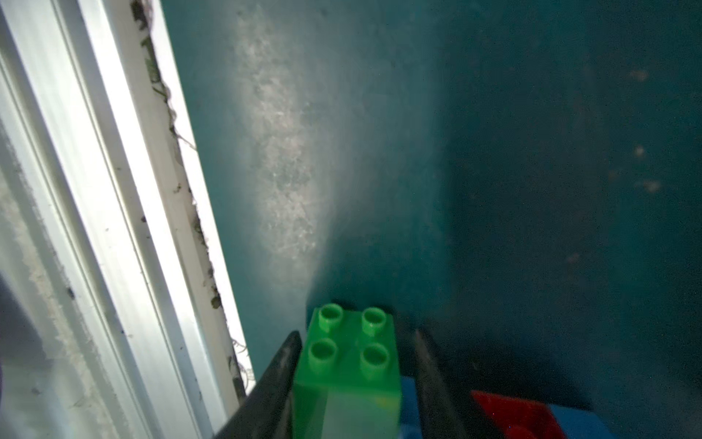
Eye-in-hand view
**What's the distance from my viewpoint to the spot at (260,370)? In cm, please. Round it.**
11 centimeters

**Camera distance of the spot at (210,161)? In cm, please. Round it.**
9 centimeters

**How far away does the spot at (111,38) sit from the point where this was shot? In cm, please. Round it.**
8 centimeters

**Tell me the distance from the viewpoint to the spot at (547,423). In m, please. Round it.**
0.09 meters

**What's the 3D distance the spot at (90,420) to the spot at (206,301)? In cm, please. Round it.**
10 centimeters

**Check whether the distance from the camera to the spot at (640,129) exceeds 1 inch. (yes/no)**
yes

